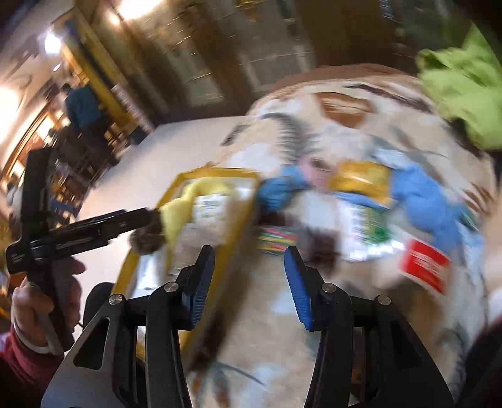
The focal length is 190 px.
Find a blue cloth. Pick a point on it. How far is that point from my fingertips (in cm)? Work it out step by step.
Where the fingertips would meet: at (250, 258), depth ≈ 12.9 cm
Blue cloth: at (274, 193), depth ≈ 24.6 cm
Forward = object depth − fingertip depth = 24.6 − 12.9 = 11.7 cm
Right of the fingertips ≈ 3.2 cm
Down from the fingertips ≈ -5.2 cm
Total distance = √(forward² + right² + down²) = √(11.7² + 3.2² + (-5.2)²) = 13.2 cm
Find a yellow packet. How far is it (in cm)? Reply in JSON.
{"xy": [368, 179], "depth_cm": 18.8}
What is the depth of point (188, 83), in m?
1.383
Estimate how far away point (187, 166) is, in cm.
125.9
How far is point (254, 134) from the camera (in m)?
0.379
